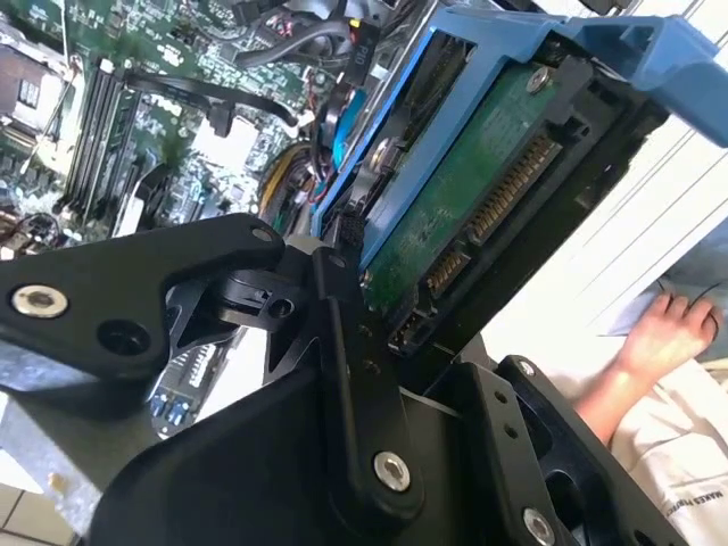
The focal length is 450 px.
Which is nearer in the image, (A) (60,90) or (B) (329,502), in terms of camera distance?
(B) (329,502)

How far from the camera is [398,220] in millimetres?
127

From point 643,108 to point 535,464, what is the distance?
0.212 ft

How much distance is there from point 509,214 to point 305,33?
0.444 feet

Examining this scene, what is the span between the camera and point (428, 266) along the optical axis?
0.10m

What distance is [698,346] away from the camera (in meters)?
0.66

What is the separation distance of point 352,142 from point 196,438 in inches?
9.44

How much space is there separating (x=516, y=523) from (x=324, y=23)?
0.17 metres

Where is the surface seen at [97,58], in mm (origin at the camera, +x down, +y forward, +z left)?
(-166, 346, 206)

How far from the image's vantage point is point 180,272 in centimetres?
8.2

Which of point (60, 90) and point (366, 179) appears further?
point (60, 90)

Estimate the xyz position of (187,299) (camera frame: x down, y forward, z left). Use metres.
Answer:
(0.006, 0.094, 0.037)

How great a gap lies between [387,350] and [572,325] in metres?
0.49

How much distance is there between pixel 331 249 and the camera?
117mm

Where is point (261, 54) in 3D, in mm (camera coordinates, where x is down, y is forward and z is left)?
(-95, 196, 44)

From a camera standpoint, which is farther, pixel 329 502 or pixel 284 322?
pixel 284 322

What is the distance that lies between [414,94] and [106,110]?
1.034 feet

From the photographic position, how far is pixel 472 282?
0.10m

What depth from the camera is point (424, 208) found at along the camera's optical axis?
0.383 feet

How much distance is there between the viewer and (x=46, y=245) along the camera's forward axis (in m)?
0.43

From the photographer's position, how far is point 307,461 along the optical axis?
0.07 m

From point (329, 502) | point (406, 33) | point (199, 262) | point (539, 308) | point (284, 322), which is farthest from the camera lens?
point (539, 308)

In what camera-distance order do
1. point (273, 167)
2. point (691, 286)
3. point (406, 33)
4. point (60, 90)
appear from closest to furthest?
point (406, 33) → point (273, 167) → point (60, 90) → point (691, 286)
